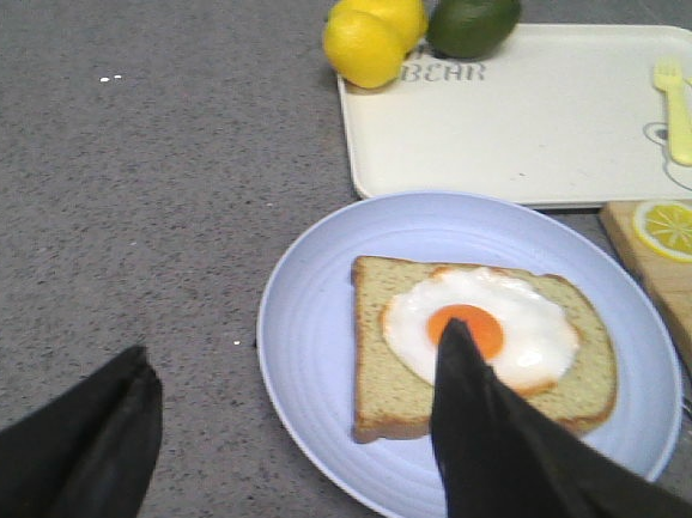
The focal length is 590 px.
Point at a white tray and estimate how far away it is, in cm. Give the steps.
Pixel: (552, 122)
Edge pixels: (344, 116), (665, 116)
Span in the image = 665 - 344 = 321 px
True span ~ 28.0 cm
Depth = focal length * true span / span in the image = 590 * 28.0 / 321 = 51.5 cm
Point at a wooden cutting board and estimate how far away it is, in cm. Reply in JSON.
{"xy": [663, 278], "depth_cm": 37.2}
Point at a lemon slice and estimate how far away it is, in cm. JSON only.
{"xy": [661, 221], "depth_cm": 40.0}
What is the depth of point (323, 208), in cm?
42.9
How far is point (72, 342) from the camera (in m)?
0.345
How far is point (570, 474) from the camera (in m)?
0.074
